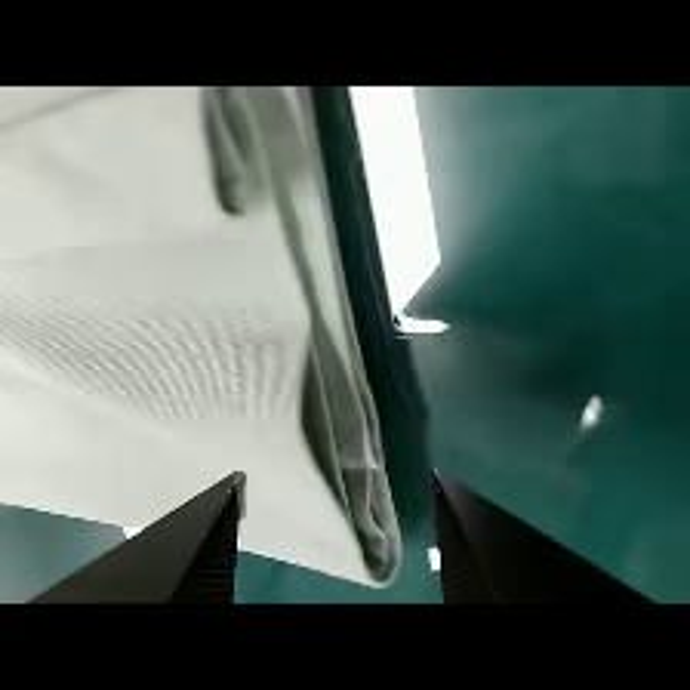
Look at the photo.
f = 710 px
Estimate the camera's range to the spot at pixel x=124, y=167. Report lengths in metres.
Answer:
0.173
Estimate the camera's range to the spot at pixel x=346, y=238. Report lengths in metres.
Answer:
0.160
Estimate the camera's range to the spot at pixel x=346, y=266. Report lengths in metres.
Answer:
0.165
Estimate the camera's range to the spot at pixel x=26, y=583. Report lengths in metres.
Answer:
0.318
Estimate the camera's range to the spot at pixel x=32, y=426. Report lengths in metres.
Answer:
0.249
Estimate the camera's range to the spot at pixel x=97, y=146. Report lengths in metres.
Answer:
0.173
